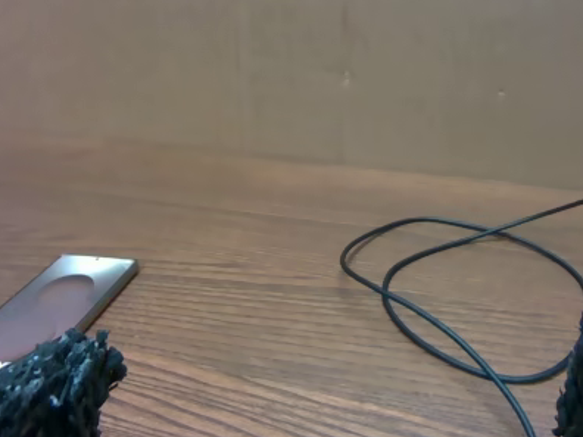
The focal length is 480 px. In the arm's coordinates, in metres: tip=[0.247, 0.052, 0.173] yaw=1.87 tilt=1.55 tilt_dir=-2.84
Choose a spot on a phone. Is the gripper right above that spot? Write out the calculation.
Phone: at (21, 325)
Going straight down, the gripper lands: below the picture
Gap right in the picture ≈ -0.239 m
Gap up in the picture ≈ 0.200 m
Picture right, in the arm's axes = (cos(yaw), sin(yaw)) = (cos(1.87), sin(1.87)) = (-0.295, 0.956)
Picture up, in the arm's axes = (-sin(yaw), cos(yaw)) = (-0.956, -0.295)
Move = gap right × picture right + gap up × picture up = -0.239 × (-0.295, 0.956) + 0.200 × (-0.956, -0.295) = (-0.121, -0.287) m
Goal = tip + move = (0.247, 0.052) + (-0.121, -0.287) = (0.126, -0.235) m
Distance to move = √((-0.121)² + (-0.287)²) = 0.311 m
Lined up (within 0.02 m)? 0.311 ≥ 0.02, so no
